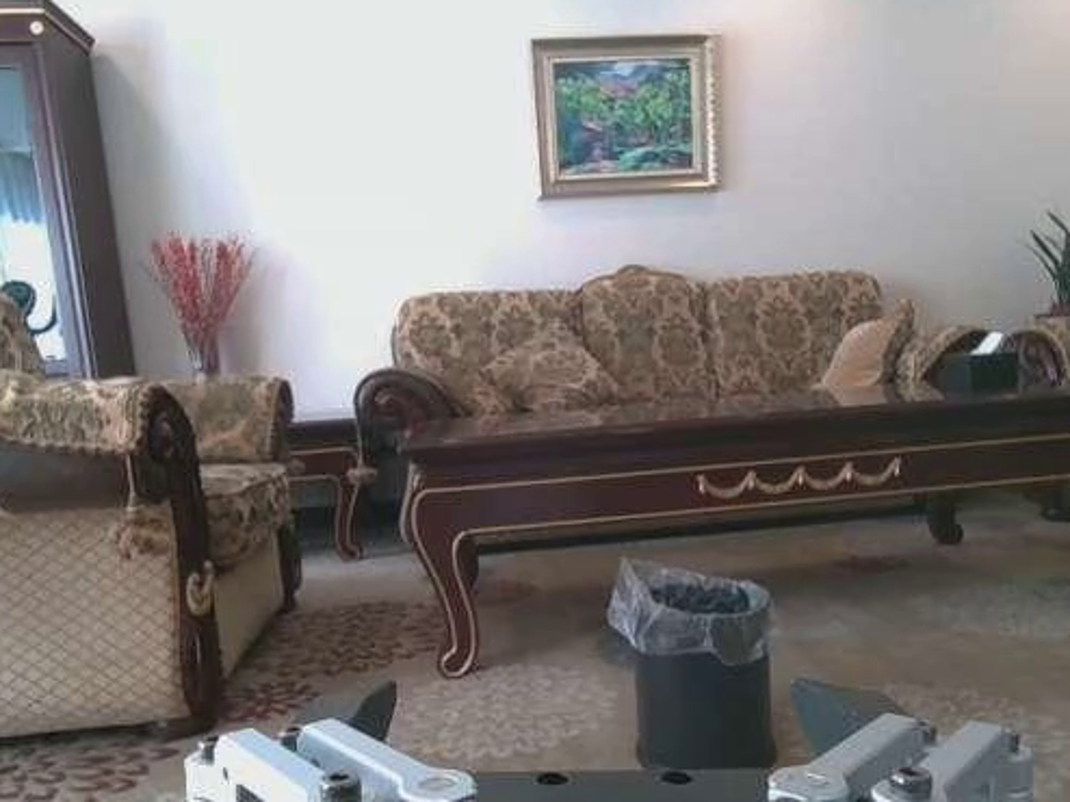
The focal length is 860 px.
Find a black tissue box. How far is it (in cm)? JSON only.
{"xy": [964, 371], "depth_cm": 205.4}
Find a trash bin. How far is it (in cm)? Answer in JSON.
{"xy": [694, 629], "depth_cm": 127.3}
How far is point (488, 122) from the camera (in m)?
3.66
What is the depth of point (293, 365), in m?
3.68
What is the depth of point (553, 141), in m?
3.69
